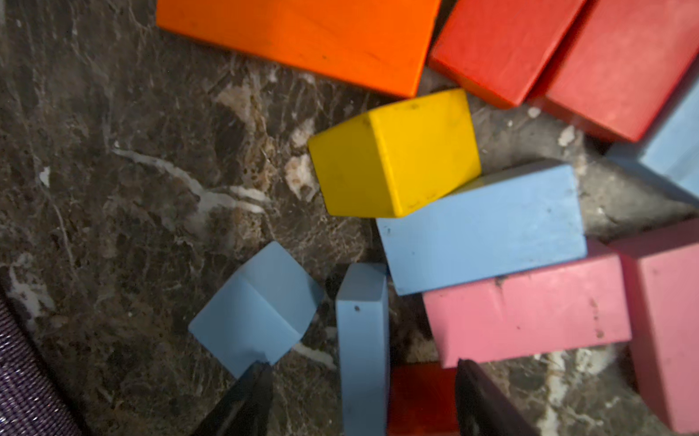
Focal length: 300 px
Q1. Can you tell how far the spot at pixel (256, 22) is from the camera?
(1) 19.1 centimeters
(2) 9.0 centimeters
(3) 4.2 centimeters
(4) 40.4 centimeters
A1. 2

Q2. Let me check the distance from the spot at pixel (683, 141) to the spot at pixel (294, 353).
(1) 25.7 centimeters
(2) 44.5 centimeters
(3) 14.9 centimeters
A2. 3

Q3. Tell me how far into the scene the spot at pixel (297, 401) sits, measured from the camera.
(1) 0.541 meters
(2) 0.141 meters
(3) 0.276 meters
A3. 2

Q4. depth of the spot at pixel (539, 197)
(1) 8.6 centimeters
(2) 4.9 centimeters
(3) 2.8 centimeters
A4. 1

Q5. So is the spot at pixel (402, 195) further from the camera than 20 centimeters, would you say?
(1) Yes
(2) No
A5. 2

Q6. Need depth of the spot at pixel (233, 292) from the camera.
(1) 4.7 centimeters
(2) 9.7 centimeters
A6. 2

